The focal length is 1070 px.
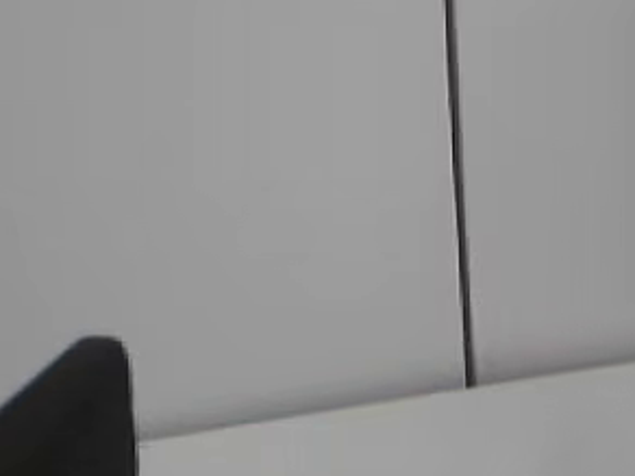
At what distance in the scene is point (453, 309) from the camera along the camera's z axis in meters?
0.399

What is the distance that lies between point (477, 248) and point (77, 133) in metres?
0.146

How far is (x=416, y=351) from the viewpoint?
40.2 centimetres

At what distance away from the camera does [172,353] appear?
396mm

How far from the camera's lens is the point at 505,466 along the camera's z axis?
358 millimetres

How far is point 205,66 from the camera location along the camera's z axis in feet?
1.126

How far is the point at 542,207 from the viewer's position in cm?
38.5

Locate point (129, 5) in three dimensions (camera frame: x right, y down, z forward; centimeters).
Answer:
(-5.8, -7.2, 33.1)

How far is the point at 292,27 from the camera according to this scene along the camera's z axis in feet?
1.112

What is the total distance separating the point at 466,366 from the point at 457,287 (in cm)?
3.4

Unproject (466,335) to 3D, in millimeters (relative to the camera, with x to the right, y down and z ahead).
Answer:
(56, 37, 407)

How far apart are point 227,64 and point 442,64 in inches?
2.80

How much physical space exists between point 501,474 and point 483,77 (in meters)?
0.129

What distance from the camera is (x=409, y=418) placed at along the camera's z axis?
0.383m

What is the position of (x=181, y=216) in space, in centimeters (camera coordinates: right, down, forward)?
(-4.6, -0.8, 37.1)

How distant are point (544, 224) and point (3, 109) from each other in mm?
190

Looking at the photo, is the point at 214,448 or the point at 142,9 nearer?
the point at 142,9

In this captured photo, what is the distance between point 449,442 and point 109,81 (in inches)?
6.45

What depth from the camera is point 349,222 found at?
0.378 m
